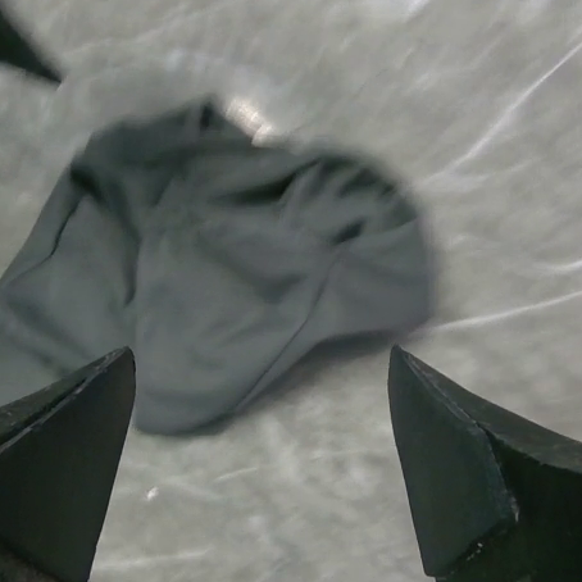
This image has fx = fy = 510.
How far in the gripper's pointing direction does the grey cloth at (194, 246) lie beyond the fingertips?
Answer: 16.7 centimetres
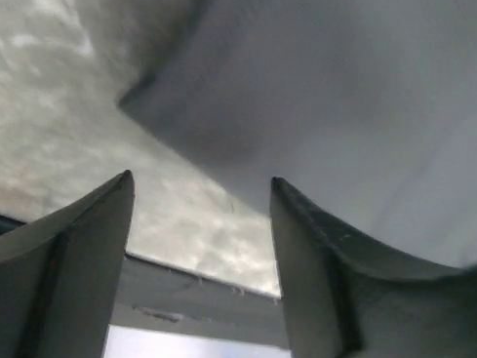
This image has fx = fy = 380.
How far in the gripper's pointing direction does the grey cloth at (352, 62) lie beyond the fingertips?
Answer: 2.9 centimetres
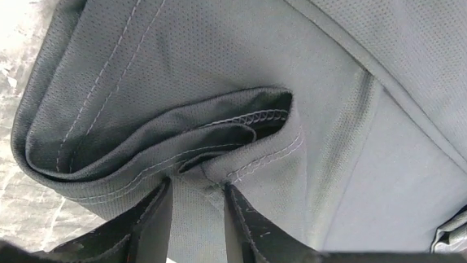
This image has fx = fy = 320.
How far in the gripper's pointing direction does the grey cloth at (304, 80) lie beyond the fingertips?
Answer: 2.8 centimetres
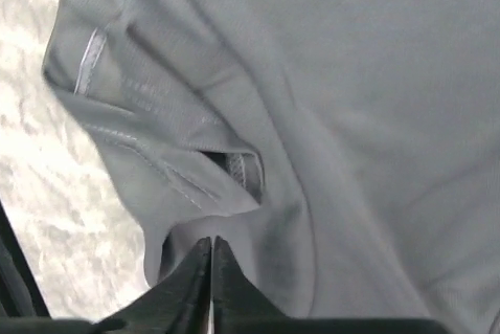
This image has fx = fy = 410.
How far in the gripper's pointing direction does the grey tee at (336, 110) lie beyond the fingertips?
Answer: 5.3 centimetres
